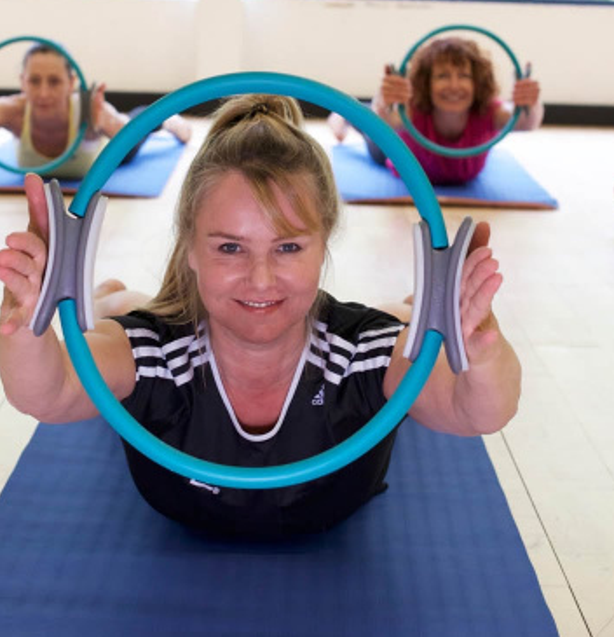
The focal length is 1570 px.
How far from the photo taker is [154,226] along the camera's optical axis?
4.69 meters

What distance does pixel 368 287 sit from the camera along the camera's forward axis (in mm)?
3996

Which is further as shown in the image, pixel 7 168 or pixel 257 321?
pixel 7 168

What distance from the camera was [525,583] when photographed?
215 centimetres

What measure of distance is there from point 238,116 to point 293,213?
27cm

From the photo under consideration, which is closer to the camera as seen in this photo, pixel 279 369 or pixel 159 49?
pixel 279 369

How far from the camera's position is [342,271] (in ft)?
13.6

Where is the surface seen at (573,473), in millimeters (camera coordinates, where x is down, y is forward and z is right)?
(258, 2665, 445)

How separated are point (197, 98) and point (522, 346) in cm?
177

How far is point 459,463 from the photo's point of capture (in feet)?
8.62

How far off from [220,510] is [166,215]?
277 centimetres

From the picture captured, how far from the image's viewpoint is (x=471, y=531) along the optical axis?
234cm

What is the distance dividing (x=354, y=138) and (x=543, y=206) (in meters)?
1.69

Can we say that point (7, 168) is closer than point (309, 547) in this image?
No

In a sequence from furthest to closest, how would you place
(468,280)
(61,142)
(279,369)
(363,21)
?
(363,21), (61,142), (279,369), (468,280)

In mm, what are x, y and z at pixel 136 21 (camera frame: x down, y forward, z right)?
(-1452, 7581, -834)

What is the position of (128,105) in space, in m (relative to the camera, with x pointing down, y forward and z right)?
(-1.04, 7.58, -0.87)

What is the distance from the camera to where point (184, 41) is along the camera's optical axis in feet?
24.9

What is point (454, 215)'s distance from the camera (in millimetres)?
5098

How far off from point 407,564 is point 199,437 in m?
0.34

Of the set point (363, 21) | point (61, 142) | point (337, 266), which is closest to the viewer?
point (337, 266)

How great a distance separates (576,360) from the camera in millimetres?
3370
